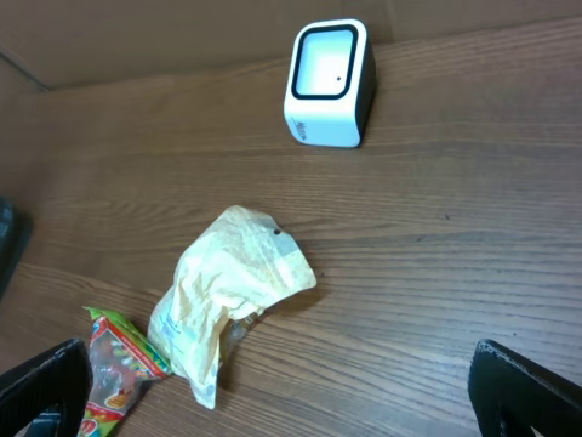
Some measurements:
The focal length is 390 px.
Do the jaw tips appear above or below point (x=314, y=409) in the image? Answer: Above.
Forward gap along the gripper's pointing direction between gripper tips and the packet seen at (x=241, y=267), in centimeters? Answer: 26.8 centimeters.
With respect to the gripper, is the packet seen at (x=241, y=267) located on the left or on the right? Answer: Left.
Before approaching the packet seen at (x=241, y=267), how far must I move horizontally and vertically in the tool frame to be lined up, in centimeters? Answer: 3.8 centimeters left, 14.1 centimeters down.
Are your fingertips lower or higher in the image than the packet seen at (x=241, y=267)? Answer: Lower.
